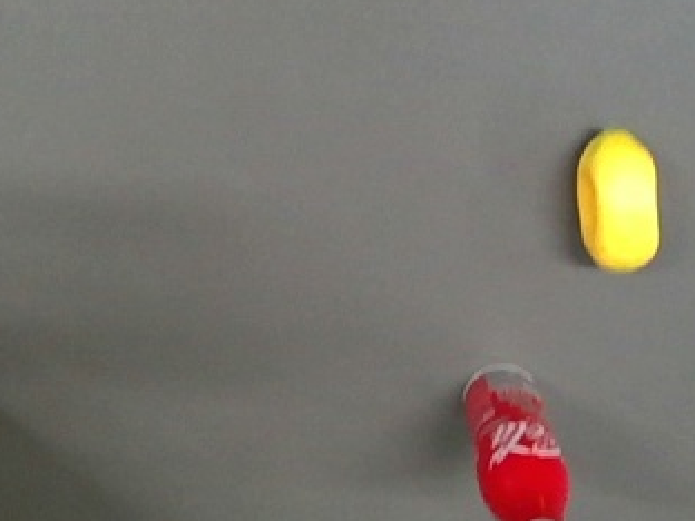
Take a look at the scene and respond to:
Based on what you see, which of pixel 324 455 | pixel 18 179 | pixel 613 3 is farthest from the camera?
pixel 324 455

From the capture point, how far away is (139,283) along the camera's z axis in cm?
57.3

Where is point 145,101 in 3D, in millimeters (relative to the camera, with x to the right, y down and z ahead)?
(-124, -98, 536)

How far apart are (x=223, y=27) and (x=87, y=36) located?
0.082m

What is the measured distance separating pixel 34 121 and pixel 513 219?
1.013 ft

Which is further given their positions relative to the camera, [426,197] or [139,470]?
[139,470]

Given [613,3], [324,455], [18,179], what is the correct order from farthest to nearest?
[324,455] > [18,179] > [613,3]

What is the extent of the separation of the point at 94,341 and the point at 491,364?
27.2cm

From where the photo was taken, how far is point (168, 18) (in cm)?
52.1

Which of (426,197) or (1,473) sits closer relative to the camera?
(426,197)

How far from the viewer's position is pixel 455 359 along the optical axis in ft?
1.926

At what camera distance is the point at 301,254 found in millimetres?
565

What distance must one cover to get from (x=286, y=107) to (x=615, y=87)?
0.665 ft

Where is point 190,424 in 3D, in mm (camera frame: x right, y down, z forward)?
(-111, 117, 605)

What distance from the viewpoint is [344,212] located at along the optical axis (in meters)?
0.557

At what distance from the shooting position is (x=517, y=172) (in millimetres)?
548

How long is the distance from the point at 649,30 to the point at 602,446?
285mm

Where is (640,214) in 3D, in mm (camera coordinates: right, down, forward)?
(172, -26, 506)

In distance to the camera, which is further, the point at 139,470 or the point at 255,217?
the point at 139,470

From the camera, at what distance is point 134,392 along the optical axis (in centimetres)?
59.7

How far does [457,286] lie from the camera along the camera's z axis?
57.1 cm

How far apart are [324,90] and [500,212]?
13.6 centimetres

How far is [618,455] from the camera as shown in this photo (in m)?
0.609
